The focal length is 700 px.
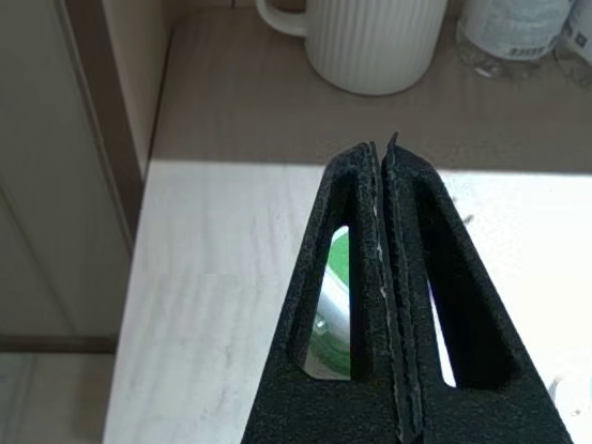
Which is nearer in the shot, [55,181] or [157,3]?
[157,3]

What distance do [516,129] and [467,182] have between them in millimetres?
60

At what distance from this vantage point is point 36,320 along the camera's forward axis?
110.7 cm

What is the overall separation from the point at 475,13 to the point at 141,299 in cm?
27.9

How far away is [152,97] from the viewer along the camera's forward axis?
0.454 meters

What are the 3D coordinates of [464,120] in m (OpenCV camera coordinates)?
(0.113, -0.068, 0.468)

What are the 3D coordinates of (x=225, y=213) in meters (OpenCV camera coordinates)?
(-0.042, -0.005, 0.421)

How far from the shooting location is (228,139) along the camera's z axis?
0.453 m

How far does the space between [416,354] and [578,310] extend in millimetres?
337

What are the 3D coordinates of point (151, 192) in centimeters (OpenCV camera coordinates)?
(-8.7, -1.8, 43.0)

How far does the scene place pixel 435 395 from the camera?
3.20 inches

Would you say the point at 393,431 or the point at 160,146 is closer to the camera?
the point at 393,431

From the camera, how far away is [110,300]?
1039mm

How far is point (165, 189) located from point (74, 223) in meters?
0.482

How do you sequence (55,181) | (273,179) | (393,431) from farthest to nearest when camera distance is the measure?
(55,181) > (273,179) > (393,431)

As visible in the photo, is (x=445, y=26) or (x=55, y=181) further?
(x=55, y=181)

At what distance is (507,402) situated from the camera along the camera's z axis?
3.18 inches

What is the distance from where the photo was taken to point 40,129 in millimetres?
728

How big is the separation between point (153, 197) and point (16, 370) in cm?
86.7

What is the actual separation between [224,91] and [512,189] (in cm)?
20.1

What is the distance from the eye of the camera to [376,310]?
0.092m

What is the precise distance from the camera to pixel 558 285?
399mm

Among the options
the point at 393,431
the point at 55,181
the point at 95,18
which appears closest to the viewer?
the point at 393,431
